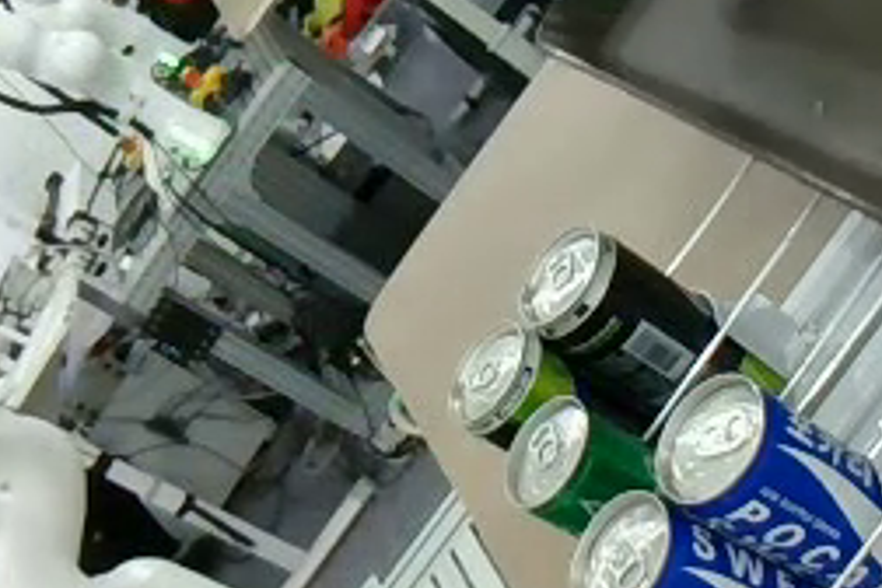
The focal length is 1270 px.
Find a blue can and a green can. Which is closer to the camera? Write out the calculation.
Blue can: at (754, 474), depth ≈ 43.4 cm
Green can: at (575, 456), depth ≈ 50.9 cm
Comparison: 43.4 < 50.9
Closer: blue can
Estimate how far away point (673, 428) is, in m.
0.467
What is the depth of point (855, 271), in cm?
65.2
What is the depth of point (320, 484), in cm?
313.8
